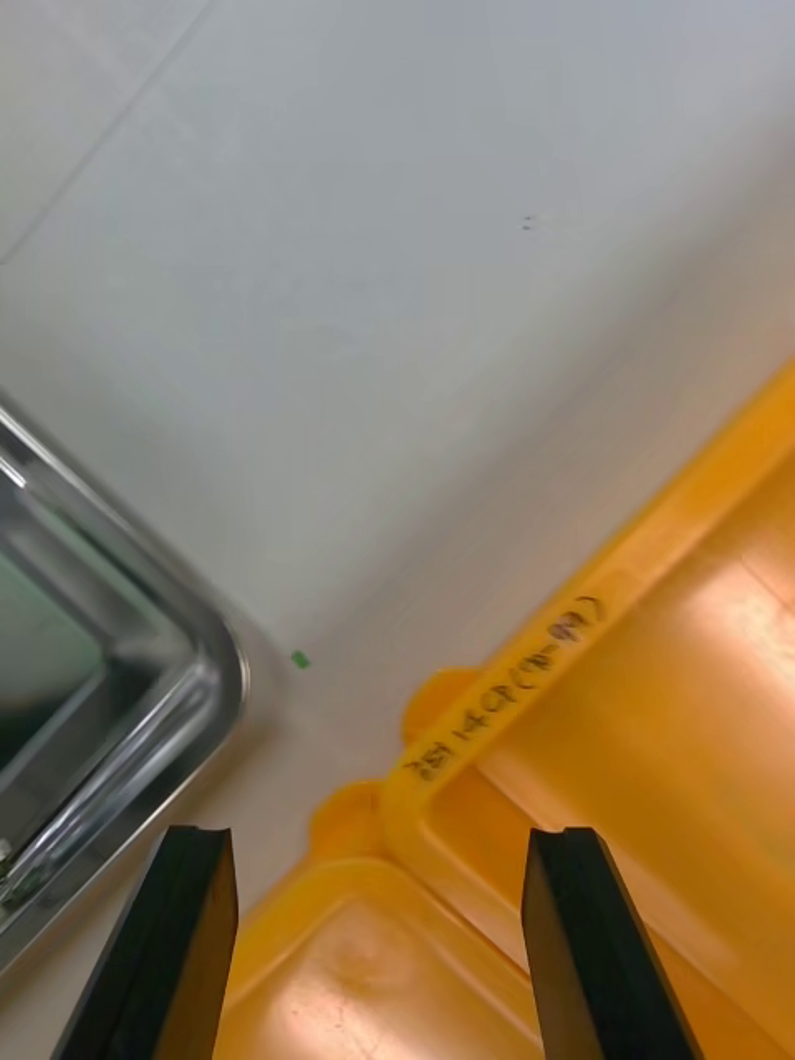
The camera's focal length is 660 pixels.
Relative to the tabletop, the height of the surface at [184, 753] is 3.2 centimeters.
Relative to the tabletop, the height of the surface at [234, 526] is 0.0 centimeters.
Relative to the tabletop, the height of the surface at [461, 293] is 0.0 centimeters.
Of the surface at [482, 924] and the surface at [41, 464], the surface at [482, 924] is higher.
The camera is 26.0 centimeters above the tabletop.
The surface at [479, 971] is 7.0 centimeters above the tabletop.
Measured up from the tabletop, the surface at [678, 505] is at 6.8 centimeters.
